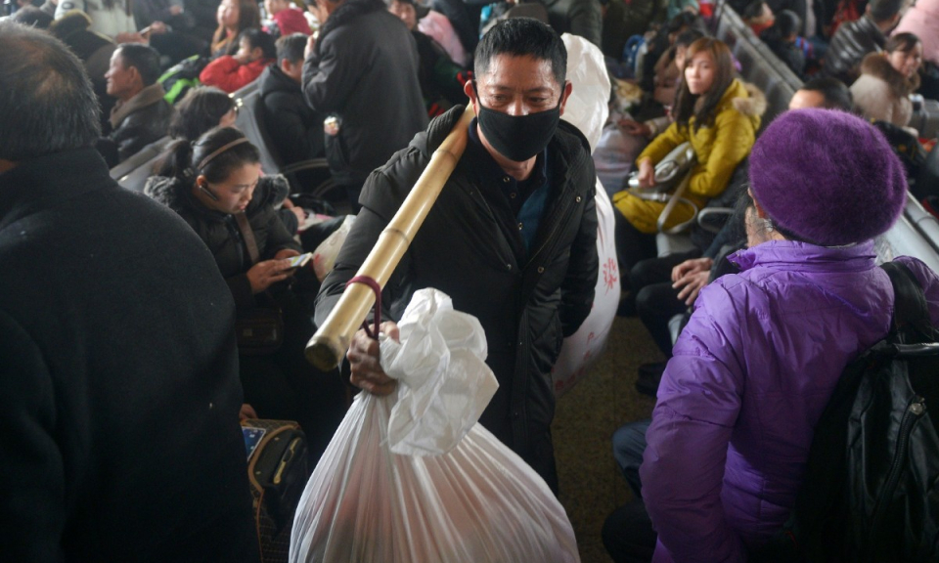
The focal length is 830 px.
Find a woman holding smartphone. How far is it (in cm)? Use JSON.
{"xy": [250, 271], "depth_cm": 223.3}
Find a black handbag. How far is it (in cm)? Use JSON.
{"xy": [263, 316], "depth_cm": 222.7}
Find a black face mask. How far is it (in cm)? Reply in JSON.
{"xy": [518, 130], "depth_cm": 160.1}
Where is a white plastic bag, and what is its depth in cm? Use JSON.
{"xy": [606, 247], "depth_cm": 226.5}
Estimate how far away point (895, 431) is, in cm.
128.2
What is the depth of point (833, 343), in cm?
135.4
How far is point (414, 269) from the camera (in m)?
1.678
